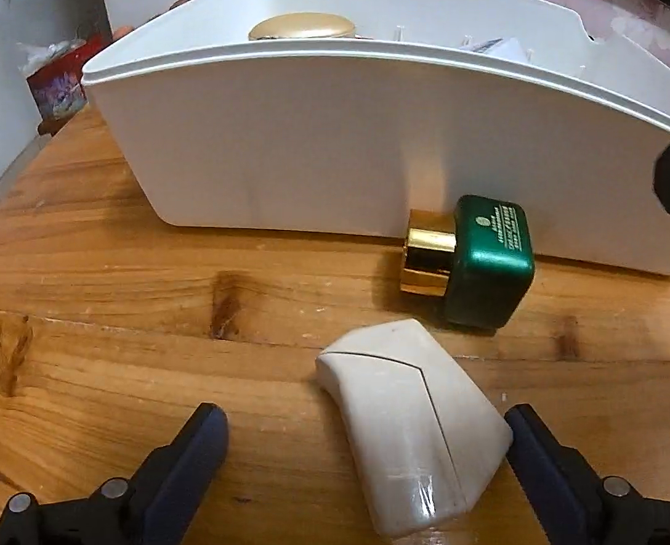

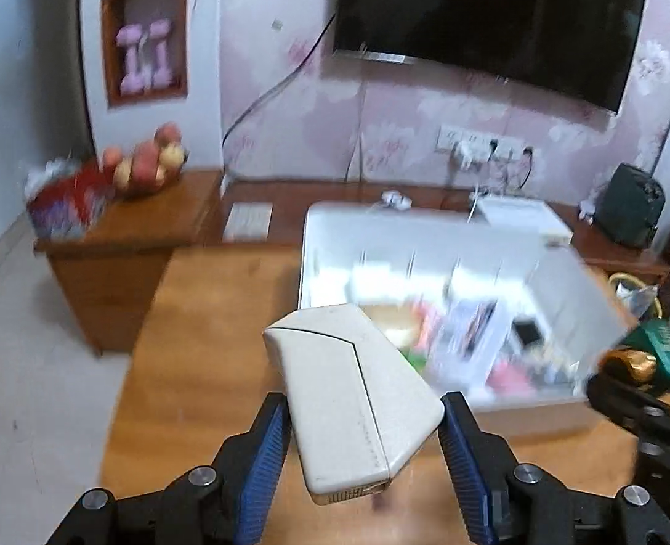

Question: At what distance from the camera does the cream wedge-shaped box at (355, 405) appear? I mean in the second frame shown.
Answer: roughly 9.9 centimetres

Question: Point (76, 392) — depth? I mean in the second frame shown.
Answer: roughly 97.0 centimetres

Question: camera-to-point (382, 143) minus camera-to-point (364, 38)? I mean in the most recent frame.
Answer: roughly 28.0 centimetres

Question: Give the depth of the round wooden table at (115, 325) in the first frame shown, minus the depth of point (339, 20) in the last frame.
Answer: -77.1 centimetres

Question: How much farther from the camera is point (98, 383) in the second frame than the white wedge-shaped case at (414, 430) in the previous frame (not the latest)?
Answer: 92.3 centimetres

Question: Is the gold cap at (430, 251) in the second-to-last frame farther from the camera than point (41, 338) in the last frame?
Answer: no

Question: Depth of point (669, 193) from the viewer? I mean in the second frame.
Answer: roughly 119.1 centimetres

